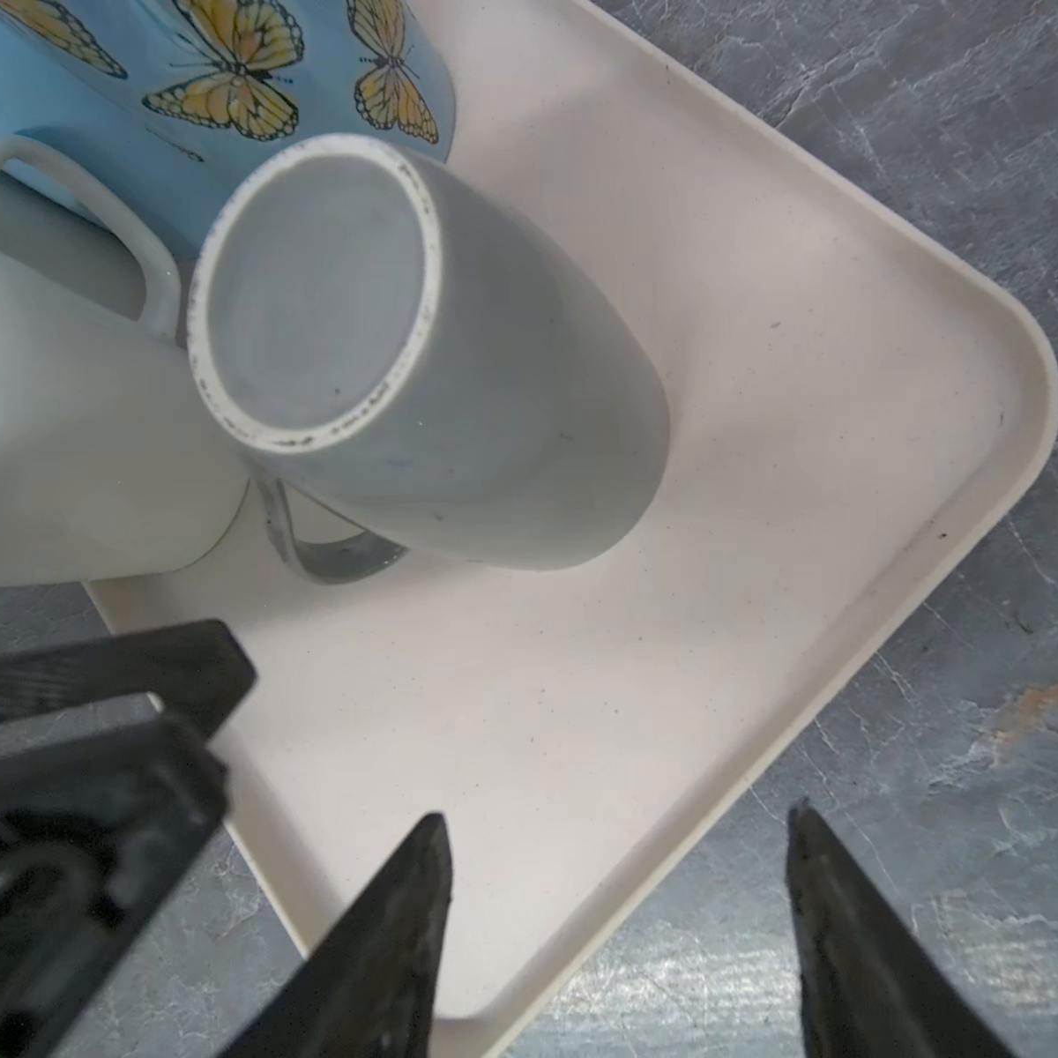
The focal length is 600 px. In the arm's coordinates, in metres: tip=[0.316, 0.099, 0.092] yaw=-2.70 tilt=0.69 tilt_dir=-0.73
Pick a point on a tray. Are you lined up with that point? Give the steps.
Tray: pixel (575, 707)
Spot straight below the gripper: (694, 751)
Error right in the image ≈ -0.036 m
Error up in the image ≈ 0.009 m
Image right, in the arm's axes = (cos(yaw), sin(yaw)) = (cos(-2.70), sin(-2.70)) = (-0.904, -0.427)
Image up, in the arm's axes = (-sin(yaw), cos(yaw)) = (0.427, -0.904)
Move = error right · image right + error up · image up = -0.036 · (-0.904, -0.427) + 0.009 · (0.427, -0.904) = (0.036, 0.007) m
Goal = tip + move = (0.316, 0.099) + (0.036, 0.007) = (0.352, 0.106) m
Length of the move = √(0.036² + 0.007²) = 0.037 m
Lined up (within 0.02 m)? 0.037 ≥ 0.02, so no
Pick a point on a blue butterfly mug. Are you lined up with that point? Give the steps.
Blue butterfly mug: pixel (169, 93)
Spot straight below the gripper: (694, 751)
Error right in the image ≈ -0.119 m
Error up in the image ≈ 0.157 m
Image right, in the arm's axes = (cos(yaw), sin(yaw)) = (cos(-2.70), sin(-2.70)) = (-0.904, -0.427)
Image up, in the arm's axes = (-sin(yaw), cos(yaw)) = (0.427, -0.904)
Move = error right · image right + error up · image up = -0.119 · (-0.904, -0.427) + 0.157 · (0.427, -0.904) = (0.175, -0.091) m
Goal = tip + move = (0.316, 0.099) + (0.175, -0.091) = (0.491, 0.008) m
Length of the move = √(0.175² + (-0.091)²) = 0.197 m
Lined up (within 0.02 m)? 0.197 ≥ 0.02, so no
